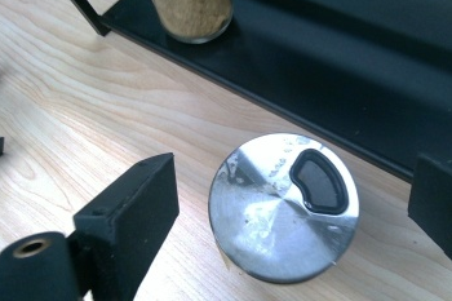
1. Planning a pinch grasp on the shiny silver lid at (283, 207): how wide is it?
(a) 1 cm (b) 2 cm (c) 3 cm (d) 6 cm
(d)
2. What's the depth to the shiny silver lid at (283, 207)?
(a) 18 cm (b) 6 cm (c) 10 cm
(c)
